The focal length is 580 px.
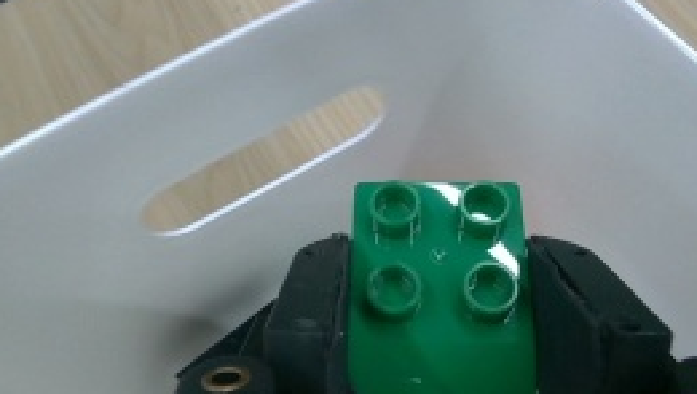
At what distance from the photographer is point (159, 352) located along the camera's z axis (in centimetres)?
21.9

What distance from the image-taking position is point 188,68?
0.470ft

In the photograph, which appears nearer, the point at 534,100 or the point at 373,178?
the point at 534,100

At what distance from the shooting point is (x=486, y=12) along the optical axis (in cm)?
16.7

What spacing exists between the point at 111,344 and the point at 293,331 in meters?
0.149

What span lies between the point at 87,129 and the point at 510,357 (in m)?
0.109

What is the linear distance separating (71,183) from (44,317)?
0.041 m

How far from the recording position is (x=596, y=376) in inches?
2.70

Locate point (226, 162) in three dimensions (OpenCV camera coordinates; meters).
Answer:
(-0.062, -0.017, 0.308)

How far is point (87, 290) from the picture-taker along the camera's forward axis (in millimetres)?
177

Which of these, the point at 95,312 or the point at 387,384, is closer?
the point at 387,384

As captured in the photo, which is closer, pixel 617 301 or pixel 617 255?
pixel 617 301

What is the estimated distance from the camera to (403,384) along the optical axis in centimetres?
9.0

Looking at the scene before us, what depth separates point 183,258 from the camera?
19.7 cm

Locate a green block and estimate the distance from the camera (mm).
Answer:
[438, 325], 90 mm

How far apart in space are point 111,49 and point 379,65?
0.237 metres

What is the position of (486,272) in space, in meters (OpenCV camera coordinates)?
(0.022, 0.012, 0.090)

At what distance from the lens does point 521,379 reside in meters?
0.087
